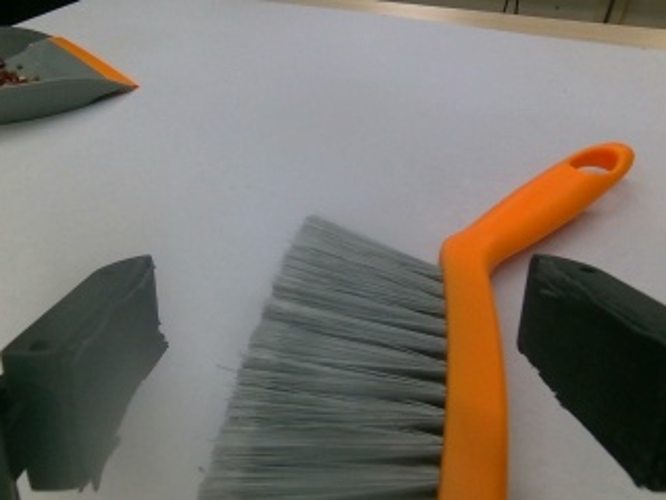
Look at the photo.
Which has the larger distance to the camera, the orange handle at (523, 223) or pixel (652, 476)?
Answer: orange handle at (523, 223)
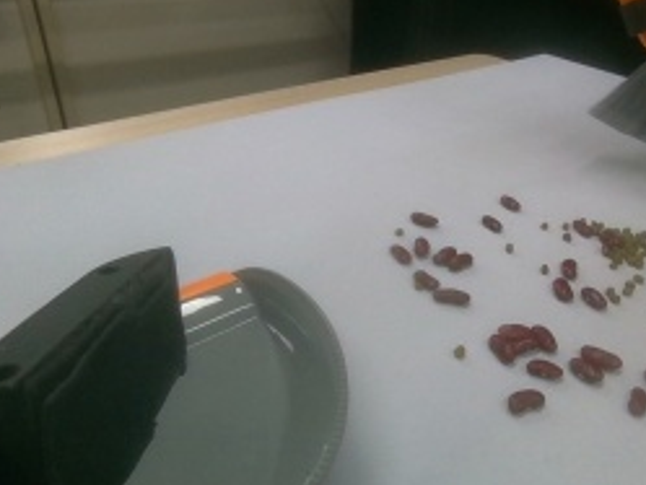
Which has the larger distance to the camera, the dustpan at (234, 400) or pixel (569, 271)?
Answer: pixel (569, 271)
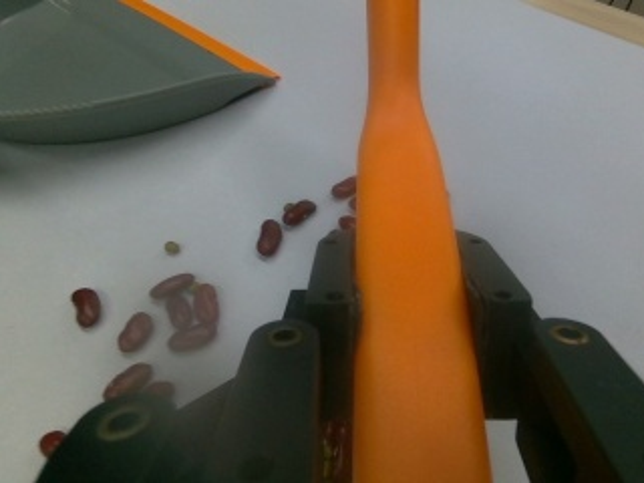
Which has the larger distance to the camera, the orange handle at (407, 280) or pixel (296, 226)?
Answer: pixel (296, 226)
